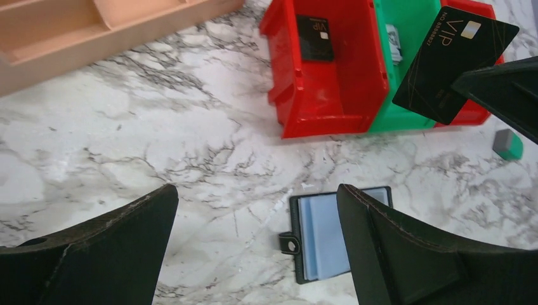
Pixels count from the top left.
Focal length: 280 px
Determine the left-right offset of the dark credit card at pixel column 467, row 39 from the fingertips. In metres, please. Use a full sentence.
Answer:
Relative to the jaws, the side-to-side position of the dark credit card at pixel column 467, row 39 is 0.156 m to the right.
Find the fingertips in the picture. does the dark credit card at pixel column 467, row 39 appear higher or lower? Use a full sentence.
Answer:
The dark credit card at pixel column 467, row 39 is higher in the picture.
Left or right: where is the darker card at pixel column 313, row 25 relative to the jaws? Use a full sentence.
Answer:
The lateral correction needed for the darker card at pixel column 313, row 25 is to the right.
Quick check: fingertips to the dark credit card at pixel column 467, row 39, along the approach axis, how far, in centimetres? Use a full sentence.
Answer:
Looking down the gripper's axis, the fingertips are behind the dark credit card at pixel column 467, row 39 by 11.5 cm.
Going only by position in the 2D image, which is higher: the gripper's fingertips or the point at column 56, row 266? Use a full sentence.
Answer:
In the 2D image, the gripper's fingertips appear higher than the point at column 56, row 266.
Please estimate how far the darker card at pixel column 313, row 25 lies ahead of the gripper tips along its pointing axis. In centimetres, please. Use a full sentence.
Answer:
Measured along the approach axis, the fingertips are short of the darker card at pixel column 313, row 25 by 28.9 cm.
